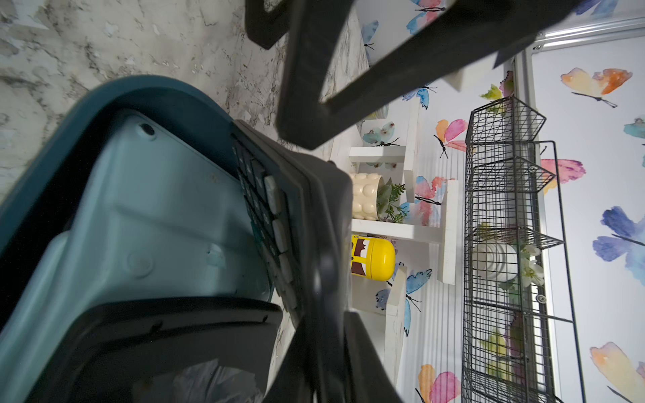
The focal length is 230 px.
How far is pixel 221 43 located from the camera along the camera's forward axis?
0.22m

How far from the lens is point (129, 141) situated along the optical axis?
122mm

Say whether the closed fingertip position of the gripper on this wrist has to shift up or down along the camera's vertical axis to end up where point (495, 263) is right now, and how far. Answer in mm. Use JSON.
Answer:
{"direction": "down", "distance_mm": 39}

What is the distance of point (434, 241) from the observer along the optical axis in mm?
399

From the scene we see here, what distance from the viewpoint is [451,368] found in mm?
436

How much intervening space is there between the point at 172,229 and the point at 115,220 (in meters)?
0.03

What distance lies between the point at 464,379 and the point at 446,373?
6.3 cm

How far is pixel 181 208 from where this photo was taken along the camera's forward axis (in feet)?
0.47

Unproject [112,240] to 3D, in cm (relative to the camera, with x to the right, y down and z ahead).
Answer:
(-10.0, 1.8, 10.6)

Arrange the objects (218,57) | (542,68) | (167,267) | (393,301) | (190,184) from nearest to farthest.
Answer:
(167,267), (190,184), (218,57), (393,301), (542,68)

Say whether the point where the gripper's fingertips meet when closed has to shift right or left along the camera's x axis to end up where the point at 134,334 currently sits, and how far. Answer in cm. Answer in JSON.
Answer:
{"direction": "left", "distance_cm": 7.7}

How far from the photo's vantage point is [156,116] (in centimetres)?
13.7

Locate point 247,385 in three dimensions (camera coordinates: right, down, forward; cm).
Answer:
(-4.6, 10.3, 13.5)

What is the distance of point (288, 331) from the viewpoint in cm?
35.7

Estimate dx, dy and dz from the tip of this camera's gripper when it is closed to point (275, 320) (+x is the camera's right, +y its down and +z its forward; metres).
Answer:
(-0.036, 0.031, 0.070)

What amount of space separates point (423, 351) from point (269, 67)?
1.802 ft

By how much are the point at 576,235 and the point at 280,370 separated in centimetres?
61.2

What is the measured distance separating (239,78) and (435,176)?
0.50m

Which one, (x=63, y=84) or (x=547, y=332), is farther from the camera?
(x=547, y=332)

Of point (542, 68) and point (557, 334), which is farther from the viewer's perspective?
point (542, 68)

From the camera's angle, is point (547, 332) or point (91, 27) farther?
point (547, 332)

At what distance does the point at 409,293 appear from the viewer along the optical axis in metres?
0.50

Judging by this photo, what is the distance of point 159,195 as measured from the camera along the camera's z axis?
0.436 ft

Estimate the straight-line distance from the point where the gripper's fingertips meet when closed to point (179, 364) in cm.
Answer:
6.9

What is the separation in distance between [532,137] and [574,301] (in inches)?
11.88

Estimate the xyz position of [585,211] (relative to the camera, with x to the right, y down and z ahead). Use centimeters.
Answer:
(50.5, 2.1, 43.4)

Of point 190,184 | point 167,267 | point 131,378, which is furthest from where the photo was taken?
point 190,184
